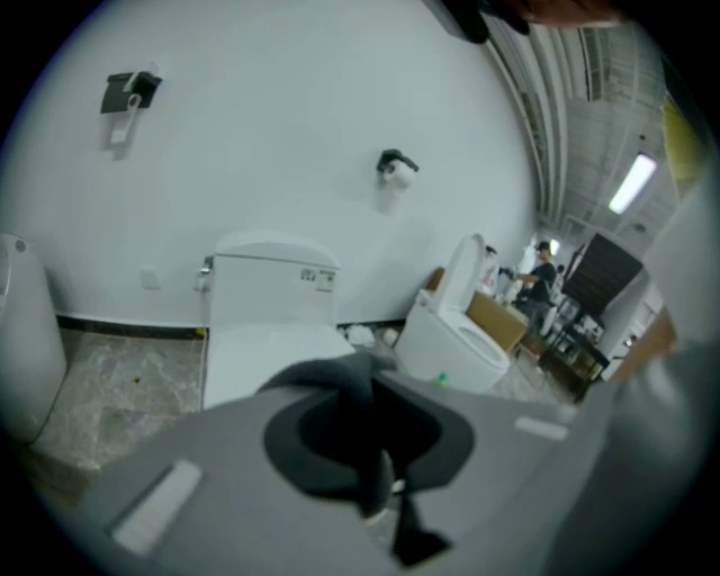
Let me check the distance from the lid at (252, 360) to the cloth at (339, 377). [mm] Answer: 343 millimetres
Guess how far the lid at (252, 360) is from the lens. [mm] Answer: 318 millimetres
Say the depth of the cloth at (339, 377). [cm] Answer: 8.4 centimetres
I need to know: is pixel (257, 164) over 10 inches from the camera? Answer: yes
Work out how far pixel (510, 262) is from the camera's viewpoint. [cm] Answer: 274.7 centimetres
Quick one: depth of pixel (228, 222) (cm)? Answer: 51.4 centimetres
